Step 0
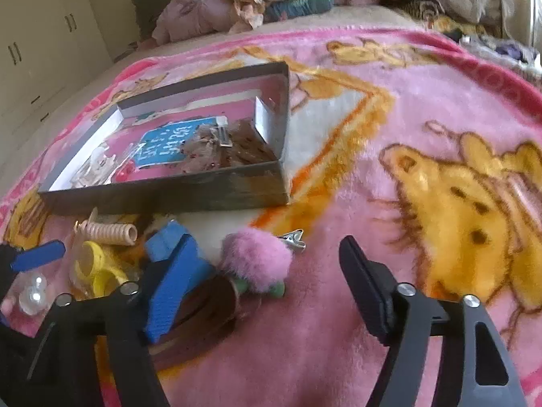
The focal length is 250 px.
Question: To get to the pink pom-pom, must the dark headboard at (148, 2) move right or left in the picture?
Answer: right

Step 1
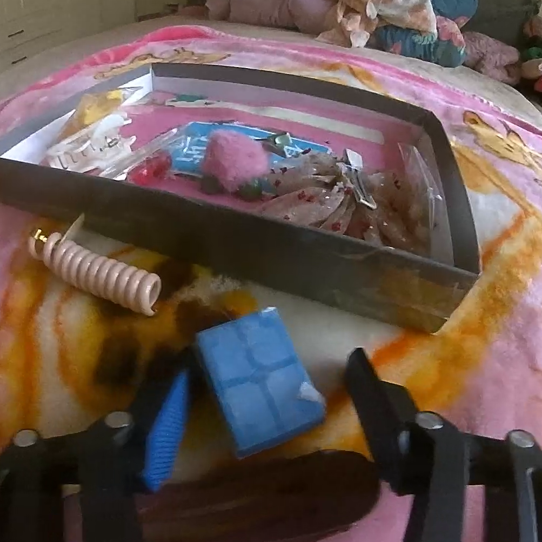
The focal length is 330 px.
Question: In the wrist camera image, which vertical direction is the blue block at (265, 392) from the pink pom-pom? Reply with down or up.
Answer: down

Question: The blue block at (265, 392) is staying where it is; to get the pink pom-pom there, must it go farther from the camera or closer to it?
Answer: closer

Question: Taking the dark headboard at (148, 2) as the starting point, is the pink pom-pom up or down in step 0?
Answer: down

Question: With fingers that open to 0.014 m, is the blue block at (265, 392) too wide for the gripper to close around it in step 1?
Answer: yes

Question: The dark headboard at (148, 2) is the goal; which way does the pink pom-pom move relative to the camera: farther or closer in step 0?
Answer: farther

